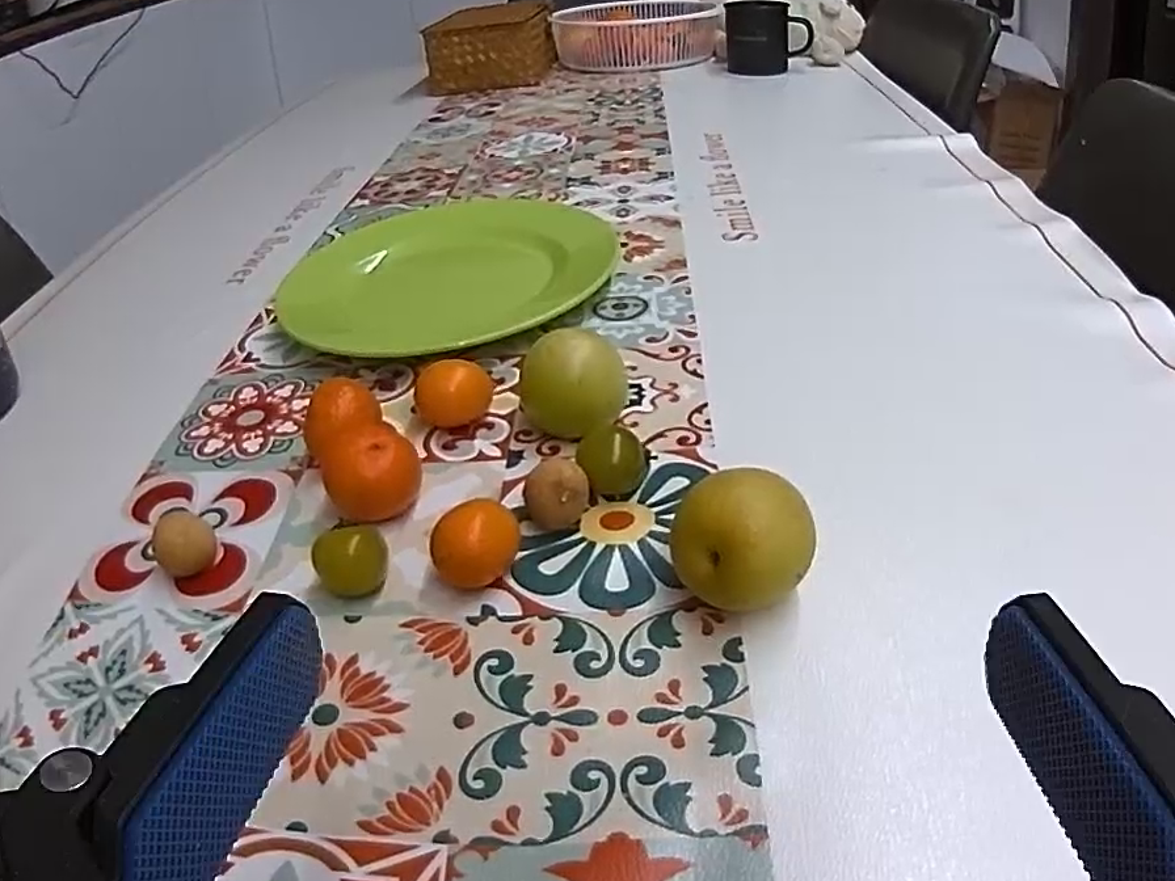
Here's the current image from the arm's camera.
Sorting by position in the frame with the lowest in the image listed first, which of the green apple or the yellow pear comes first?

The yellow pear.

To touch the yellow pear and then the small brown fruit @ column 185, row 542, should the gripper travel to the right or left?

Left.

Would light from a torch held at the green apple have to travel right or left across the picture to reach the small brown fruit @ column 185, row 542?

Left.

